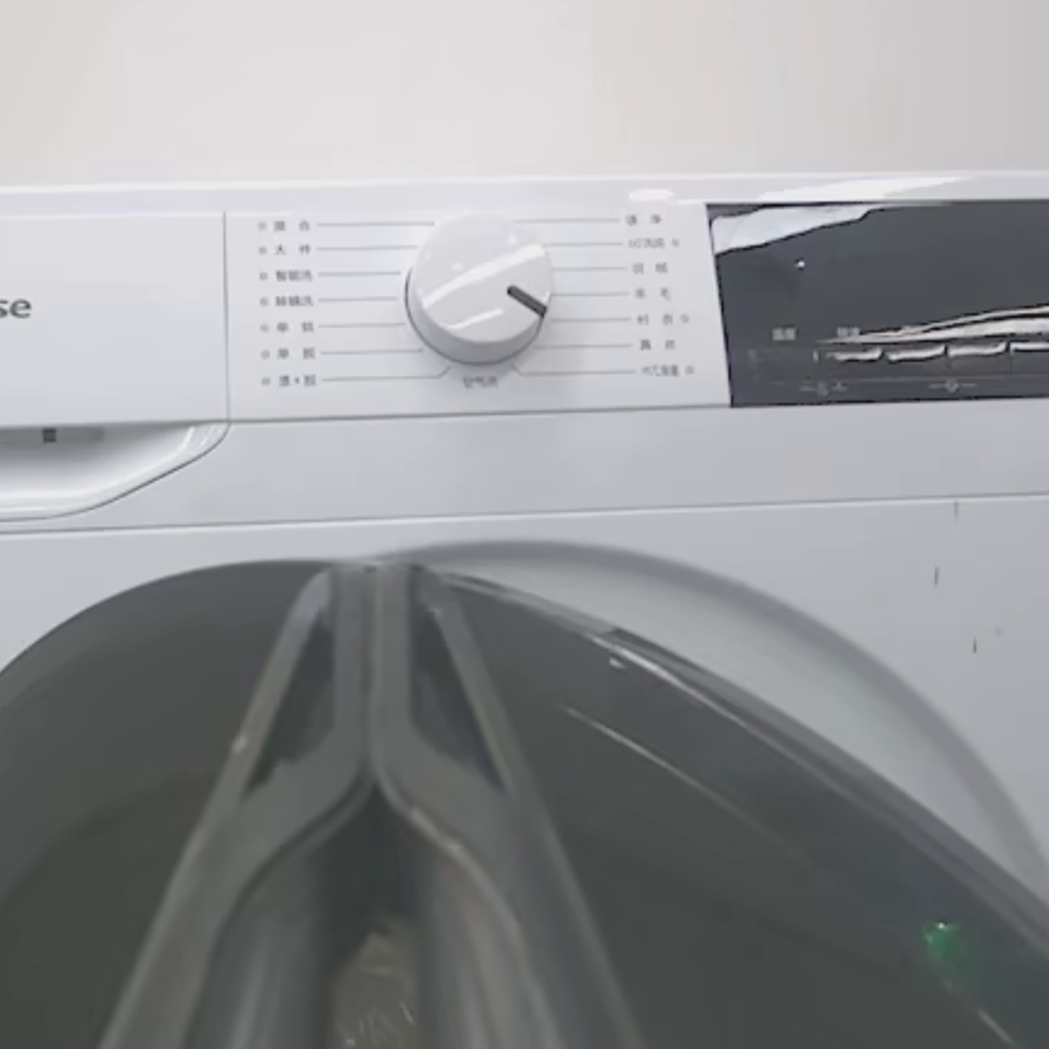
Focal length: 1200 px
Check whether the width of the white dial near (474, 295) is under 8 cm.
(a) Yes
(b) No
(a) Yes
